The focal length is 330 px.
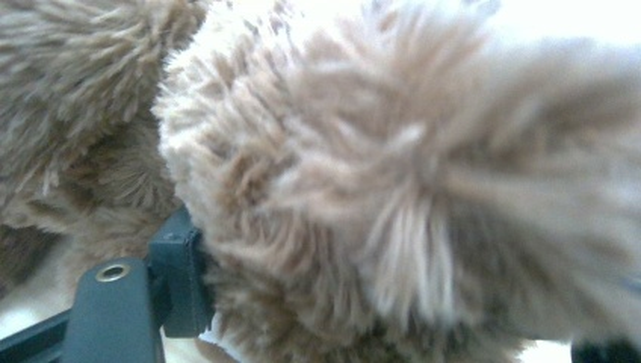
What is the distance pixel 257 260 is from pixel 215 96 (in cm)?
3.8

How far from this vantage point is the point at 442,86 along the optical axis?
6.2 cm

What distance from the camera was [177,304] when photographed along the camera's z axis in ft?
0.240

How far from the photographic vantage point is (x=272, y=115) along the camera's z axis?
0.069m

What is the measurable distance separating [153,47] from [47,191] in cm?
5.5

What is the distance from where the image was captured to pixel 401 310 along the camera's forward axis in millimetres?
63

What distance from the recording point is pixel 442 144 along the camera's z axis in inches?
2.42

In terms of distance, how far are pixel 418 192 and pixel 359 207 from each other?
0.011 m

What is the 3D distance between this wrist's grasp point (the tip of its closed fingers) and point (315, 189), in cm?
4.8

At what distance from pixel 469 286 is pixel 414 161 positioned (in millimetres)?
26

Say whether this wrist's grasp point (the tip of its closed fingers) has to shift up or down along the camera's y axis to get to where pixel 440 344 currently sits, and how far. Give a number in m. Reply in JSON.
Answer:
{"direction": "down", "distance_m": 0.026}

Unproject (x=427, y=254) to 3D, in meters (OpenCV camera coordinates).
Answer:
(0.020, 0.014, 0.061)

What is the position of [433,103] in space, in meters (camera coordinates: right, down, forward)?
(0.021, -0.015, 0.062)

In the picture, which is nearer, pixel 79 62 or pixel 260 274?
pixel 260 274

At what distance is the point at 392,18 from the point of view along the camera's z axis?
65mm

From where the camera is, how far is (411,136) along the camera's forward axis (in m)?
0.062

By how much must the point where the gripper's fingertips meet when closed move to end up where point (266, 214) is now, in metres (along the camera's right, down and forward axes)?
(-0.020, 0.000, -0.044)

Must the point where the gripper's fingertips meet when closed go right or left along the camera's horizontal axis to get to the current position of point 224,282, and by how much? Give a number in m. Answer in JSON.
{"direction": "left", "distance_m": 0.030}

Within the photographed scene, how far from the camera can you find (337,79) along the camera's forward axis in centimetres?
6.6

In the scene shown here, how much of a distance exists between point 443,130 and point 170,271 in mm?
64

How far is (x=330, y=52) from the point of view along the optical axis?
67 mm

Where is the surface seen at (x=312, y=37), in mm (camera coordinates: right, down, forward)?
(-2, -30, 69)

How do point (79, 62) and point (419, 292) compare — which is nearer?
point (419, 292)

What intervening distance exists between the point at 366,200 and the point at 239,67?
4.1 cm
